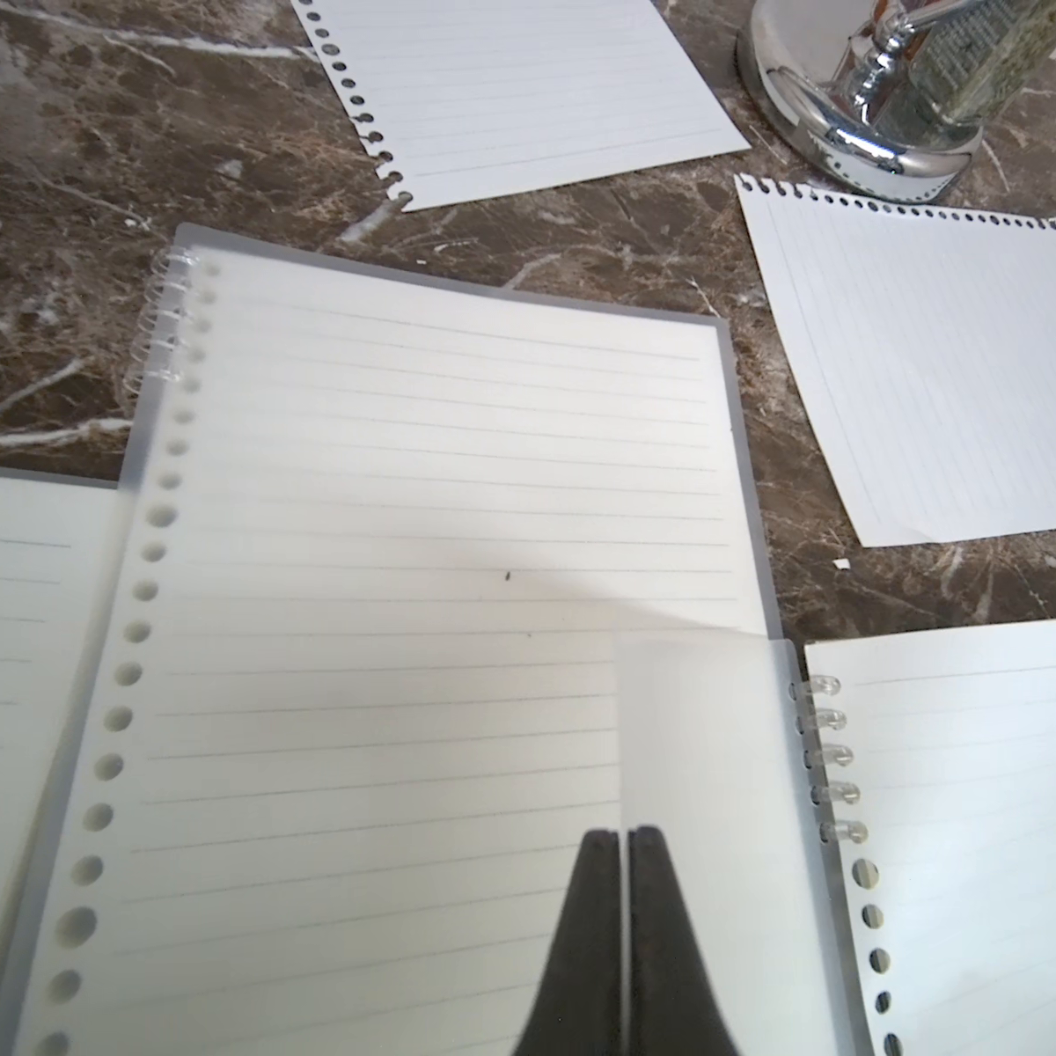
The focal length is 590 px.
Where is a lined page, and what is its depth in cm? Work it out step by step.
Location: (497, 97)
Endpoints: (343, 104), (719, 104)
Span in the image = 719 − 343 = 376 px
Real span ≈ 17.6 cm
Distance from the camera = focal length × real span ÷ span in the image = 590 × 17.6 ÷ 376 = 27.6 cm
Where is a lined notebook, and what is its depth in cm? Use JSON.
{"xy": [1049, 921], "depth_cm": 18.4}
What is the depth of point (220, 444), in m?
0.17
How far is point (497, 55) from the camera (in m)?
0.27
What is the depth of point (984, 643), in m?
0.22
